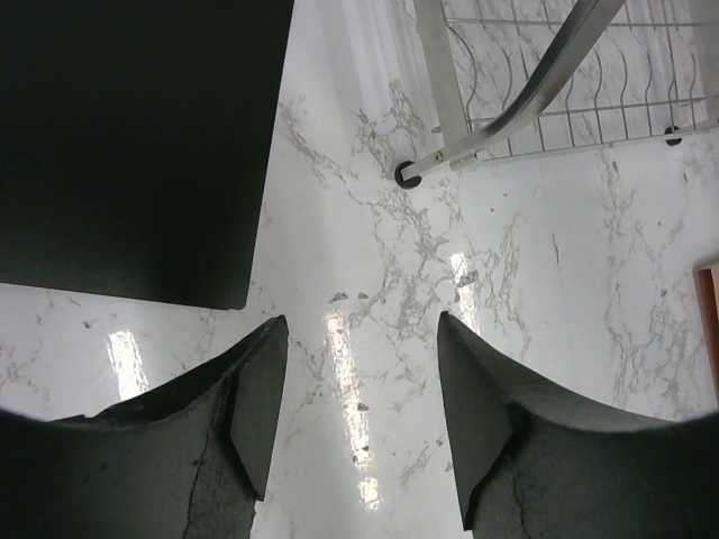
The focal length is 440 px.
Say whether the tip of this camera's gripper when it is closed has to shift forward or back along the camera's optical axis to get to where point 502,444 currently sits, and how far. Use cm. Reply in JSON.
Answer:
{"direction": "back", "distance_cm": 7.4}

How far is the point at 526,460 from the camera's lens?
0.065 m

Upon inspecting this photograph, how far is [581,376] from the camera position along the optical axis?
0.457m

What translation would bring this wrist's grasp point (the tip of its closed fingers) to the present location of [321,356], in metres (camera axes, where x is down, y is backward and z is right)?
(0.048, -0.195, -0.033)

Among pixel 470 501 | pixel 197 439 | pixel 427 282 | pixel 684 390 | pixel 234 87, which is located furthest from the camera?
pixel 684 390

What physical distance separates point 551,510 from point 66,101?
1.096 feet

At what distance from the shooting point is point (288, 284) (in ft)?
1.101

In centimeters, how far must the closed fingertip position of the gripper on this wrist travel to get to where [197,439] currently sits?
8.3

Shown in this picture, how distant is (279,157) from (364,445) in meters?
0.238

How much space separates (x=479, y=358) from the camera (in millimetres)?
102

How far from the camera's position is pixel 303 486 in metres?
0.335

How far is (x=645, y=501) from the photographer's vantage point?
0.043 meters

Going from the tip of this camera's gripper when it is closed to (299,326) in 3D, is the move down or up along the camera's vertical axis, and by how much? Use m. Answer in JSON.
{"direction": "down", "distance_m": 0.024}

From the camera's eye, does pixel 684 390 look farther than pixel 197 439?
Yes

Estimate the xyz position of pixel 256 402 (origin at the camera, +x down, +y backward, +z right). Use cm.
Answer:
(3.2, -10.5, -2.6)

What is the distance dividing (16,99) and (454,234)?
32.9 cm

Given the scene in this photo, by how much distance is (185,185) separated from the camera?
0.305 m

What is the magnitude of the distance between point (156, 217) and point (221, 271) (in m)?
0.056

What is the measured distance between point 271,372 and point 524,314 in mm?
356

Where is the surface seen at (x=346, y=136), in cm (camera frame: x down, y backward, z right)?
(-11.0, -35.9, -1.6)

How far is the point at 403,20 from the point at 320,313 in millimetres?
266

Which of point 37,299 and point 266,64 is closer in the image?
point 37,299

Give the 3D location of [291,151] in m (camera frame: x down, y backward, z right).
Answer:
(-0.093, -0.340, -0.058)

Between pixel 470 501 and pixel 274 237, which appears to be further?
pixel 274 237

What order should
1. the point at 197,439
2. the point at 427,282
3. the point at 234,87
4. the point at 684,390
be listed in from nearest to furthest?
the point at 197,439 < the point at 234,87 < the point at 427,282 < the point at 684,390

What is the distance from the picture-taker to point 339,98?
358 millimetres

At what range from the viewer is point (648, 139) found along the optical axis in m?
0.513
